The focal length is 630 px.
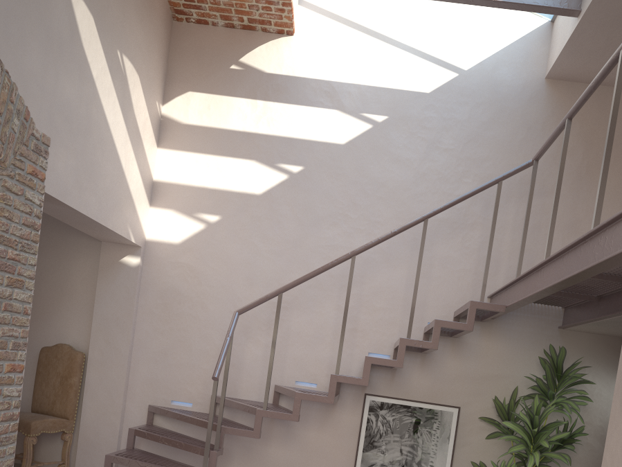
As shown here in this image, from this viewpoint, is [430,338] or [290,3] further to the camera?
[290,3]

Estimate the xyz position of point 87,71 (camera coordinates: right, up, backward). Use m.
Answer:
(-1.58, 1.09, -4.99)

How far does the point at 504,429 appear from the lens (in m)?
5.33

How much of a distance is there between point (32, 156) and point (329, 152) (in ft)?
9.23

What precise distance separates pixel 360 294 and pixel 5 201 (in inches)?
123

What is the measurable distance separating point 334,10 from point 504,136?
6.42 ft

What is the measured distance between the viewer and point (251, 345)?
5.97 metres

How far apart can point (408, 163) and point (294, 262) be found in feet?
4.61

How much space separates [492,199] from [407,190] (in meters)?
0.80

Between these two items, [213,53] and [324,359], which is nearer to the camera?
[324,359]

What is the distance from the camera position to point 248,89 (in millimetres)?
6490

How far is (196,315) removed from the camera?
6.08m

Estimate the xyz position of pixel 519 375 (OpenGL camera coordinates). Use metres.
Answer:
(1.95, -1.28, -5.69)

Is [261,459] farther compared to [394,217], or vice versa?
[394,217]

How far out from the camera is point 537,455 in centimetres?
463

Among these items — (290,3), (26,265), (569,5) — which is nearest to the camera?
(26,265)

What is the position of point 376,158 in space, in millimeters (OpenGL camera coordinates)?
(611, 671, -6246)

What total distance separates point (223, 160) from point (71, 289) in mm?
1914

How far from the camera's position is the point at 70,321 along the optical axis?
243 inches

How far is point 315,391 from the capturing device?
553cm

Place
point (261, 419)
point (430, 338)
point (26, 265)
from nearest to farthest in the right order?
point (26, 265) → point (261, 419) → point (430, 338)

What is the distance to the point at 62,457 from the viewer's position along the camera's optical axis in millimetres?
5697

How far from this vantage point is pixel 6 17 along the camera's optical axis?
158 inches
